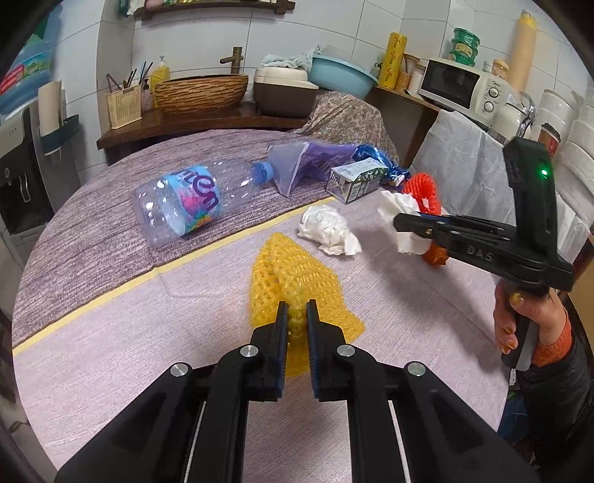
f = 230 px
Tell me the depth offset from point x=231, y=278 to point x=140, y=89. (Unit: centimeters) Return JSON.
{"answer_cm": 34.3}

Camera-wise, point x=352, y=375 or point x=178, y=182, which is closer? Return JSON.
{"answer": "point x=352, y=375"}

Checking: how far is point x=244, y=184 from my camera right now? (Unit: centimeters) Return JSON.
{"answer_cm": 28.8}

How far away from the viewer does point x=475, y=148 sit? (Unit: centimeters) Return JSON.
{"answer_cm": 57.0}

